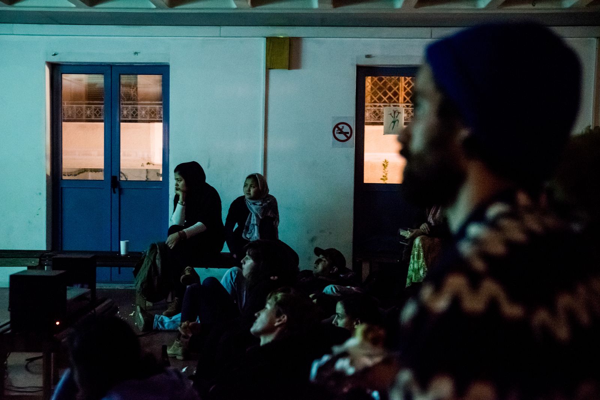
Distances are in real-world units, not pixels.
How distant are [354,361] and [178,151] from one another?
5.61 m

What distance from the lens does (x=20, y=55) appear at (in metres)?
6.20

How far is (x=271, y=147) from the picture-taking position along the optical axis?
619 centimetres

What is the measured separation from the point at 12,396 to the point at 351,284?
2451 mm

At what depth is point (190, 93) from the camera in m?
6.17

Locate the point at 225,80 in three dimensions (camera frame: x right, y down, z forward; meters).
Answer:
(-0.86, -1.38, 6.18)

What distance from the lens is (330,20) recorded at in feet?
19.2

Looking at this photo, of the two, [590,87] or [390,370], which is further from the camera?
[590,87]

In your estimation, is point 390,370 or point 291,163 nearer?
point 390,370

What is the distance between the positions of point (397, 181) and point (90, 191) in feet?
12.0

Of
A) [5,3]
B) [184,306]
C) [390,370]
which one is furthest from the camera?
[5,3]

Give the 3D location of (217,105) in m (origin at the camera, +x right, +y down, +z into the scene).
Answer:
(-0.95, -1.09, 6.19)

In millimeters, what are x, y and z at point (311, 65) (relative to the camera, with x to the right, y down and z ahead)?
(130, -1531, 6109)

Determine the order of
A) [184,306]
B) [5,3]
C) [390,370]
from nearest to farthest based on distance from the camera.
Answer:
[390,370] → [184,306] → [5,3]

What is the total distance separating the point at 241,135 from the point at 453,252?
219 inches

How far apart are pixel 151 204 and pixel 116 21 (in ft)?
6.91

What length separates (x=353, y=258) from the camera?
6273 millimetres

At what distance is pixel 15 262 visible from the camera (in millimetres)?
4605

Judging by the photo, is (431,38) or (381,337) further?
(431,38)

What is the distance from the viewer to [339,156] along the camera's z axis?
6.15m

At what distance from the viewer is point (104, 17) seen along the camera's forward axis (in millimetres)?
5906

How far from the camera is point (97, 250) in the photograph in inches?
252

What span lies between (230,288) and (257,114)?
8.58 feet
